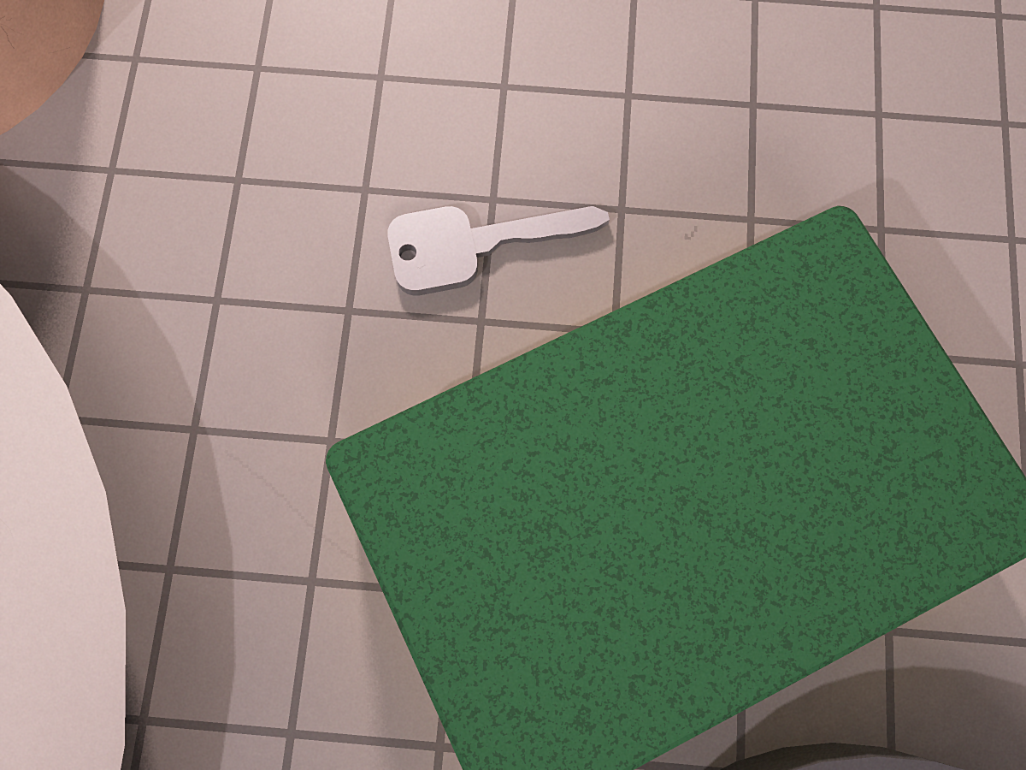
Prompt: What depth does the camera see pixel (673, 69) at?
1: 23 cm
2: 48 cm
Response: 1

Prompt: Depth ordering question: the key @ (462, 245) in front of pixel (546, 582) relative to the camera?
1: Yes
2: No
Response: 2

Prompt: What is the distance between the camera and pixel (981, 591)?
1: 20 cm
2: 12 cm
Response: 1

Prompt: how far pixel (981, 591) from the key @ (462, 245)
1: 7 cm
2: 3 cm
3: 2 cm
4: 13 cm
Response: 4

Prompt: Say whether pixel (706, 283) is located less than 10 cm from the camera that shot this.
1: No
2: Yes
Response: 1

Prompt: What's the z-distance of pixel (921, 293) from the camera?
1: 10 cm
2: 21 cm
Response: 2

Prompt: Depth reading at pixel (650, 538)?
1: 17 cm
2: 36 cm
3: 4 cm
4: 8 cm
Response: 1

